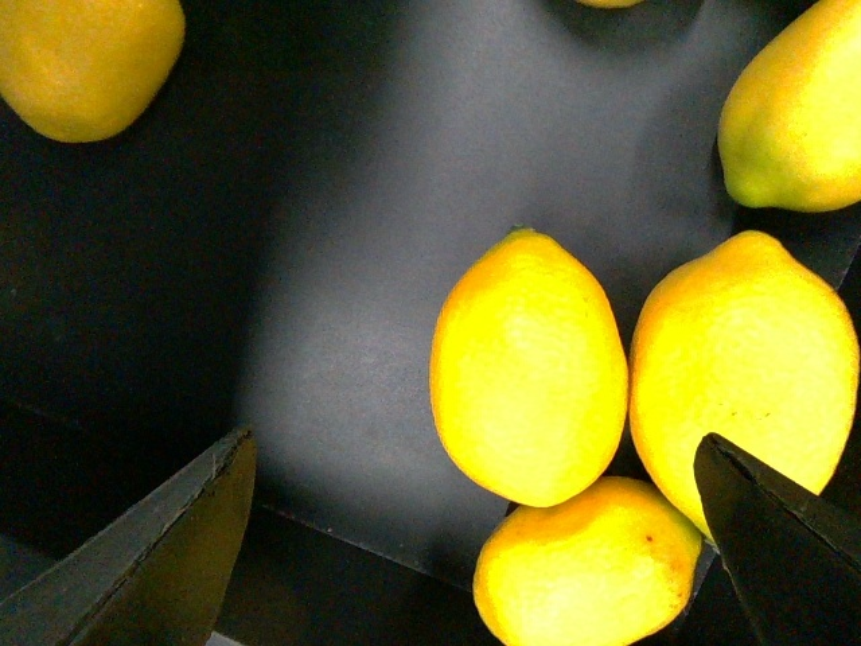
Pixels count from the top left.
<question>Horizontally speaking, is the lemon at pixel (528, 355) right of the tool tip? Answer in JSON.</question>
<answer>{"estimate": true}</answer>
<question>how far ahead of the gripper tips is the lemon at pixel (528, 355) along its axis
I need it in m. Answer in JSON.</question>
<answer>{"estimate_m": 0.049}</answer>
